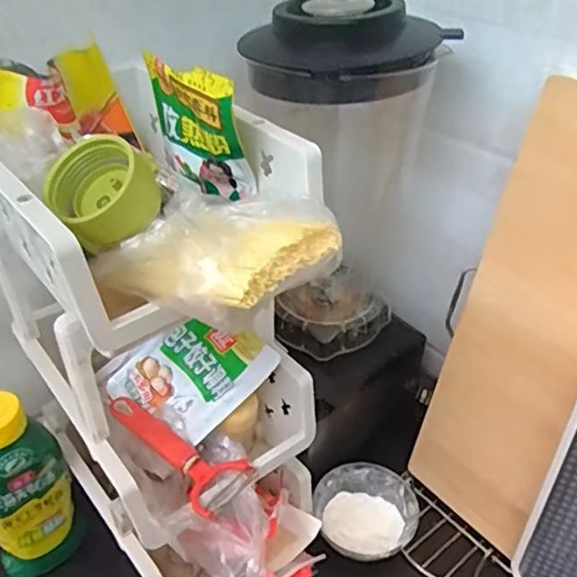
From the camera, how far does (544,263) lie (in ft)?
1.963

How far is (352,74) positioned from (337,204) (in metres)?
0.323

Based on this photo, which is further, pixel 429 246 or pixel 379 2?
pixel 429 246

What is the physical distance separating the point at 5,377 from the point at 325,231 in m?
0.435

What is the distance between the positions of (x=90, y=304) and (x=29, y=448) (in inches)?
12.04

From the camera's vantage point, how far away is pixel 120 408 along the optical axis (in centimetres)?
61.6

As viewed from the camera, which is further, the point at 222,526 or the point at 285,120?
the point at 285,120

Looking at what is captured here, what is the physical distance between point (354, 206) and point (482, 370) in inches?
10.39

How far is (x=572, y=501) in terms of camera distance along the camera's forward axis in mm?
584

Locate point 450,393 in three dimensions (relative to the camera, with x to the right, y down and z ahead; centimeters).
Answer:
(19.0, 12.3, 72.4)

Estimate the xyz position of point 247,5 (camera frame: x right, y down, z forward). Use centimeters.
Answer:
(-4.4, -30.7, 66.9)

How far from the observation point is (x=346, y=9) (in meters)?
0.573

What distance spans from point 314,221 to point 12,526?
0.477m

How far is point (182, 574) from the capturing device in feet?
2.238

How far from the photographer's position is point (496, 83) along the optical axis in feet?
2.060

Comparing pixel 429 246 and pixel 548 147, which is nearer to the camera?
pixel 548 147

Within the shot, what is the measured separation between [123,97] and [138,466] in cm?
35.4

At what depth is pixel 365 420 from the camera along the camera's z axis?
0.788 m

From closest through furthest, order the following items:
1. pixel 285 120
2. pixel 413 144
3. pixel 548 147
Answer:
pixel 548 147, pixel 413 144, pixel 285 120

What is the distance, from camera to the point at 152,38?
23.26 inches

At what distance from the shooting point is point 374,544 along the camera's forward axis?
0.698 m

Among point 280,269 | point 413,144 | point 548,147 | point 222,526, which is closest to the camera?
point 280,269

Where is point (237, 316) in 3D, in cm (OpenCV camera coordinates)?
(-3.0, 1.7, 36.6)
